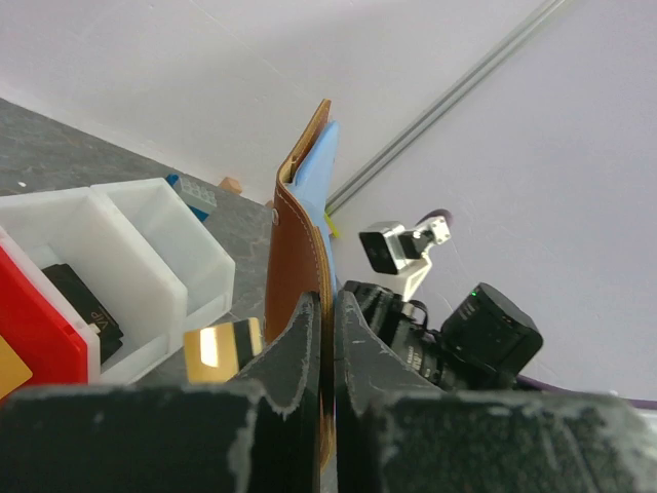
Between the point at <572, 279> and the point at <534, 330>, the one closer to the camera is the point at <534, 330>.
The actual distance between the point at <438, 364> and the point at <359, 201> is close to 72.0 cm.
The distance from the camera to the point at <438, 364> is 36.7 cm.
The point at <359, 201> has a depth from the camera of 105.7 cm.
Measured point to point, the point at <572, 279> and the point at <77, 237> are 75.5 cm apart.
